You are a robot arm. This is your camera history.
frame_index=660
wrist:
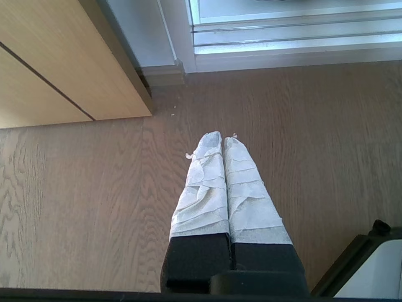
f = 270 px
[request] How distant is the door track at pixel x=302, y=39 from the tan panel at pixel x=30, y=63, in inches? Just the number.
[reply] 24.4
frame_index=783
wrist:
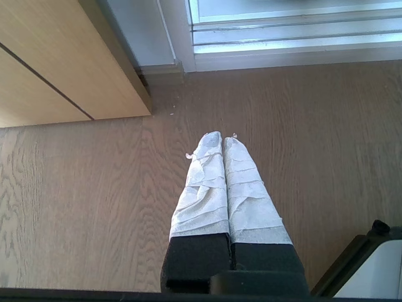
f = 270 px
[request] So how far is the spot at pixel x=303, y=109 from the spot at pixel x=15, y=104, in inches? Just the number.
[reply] 27.7
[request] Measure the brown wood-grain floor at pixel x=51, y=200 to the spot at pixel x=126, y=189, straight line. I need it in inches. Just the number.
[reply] 8.1
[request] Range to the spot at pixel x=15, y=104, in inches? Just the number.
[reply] 24.1
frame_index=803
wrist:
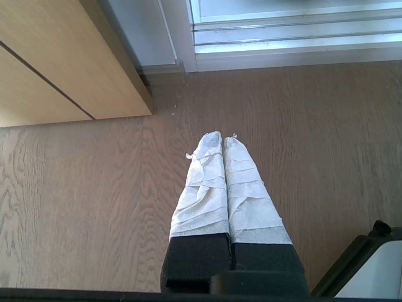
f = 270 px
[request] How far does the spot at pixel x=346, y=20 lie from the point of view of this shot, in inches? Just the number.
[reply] 28.0
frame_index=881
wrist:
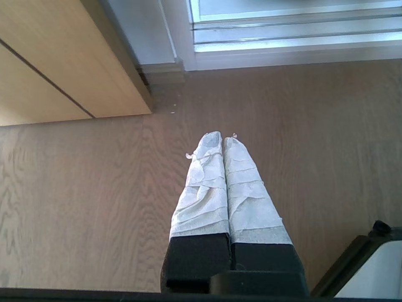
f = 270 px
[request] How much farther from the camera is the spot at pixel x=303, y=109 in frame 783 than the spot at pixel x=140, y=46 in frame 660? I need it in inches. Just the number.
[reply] 4.0
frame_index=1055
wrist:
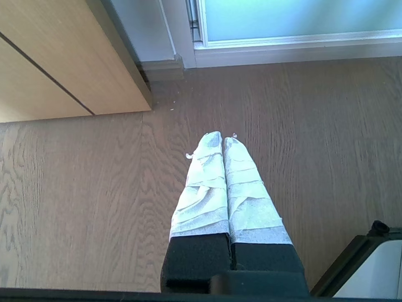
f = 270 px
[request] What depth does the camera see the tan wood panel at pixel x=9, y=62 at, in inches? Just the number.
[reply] 19.3
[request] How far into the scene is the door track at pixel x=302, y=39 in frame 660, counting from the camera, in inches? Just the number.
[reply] 27.9
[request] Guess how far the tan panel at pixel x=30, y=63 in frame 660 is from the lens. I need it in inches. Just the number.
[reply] 18.5
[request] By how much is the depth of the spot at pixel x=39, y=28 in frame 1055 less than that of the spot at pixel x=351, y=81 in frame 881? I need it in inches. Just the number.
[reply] 13.0
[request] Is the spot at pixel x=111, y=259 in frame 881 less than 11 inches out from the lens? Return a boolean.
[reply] False
